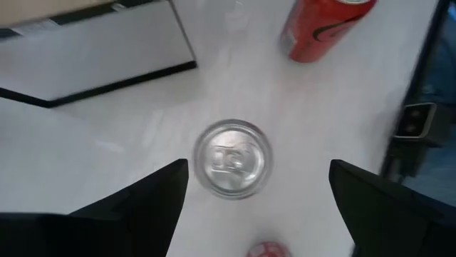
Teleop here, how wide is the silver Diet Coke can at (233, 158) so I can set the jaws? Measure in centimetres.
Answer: 5.8 centimetres.
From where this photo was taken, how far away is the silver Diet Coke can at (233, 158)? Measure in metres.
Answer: 0.171 metres.
